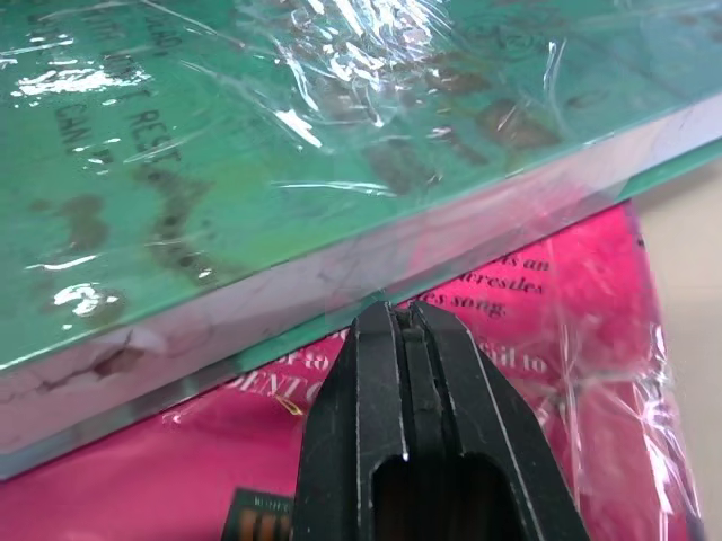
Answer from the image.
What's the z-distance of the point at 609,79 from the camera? 11.2 cm
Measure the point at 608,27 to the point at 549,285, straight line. 7.5 cm
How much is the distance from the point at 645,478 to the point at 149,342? 10.0 cm
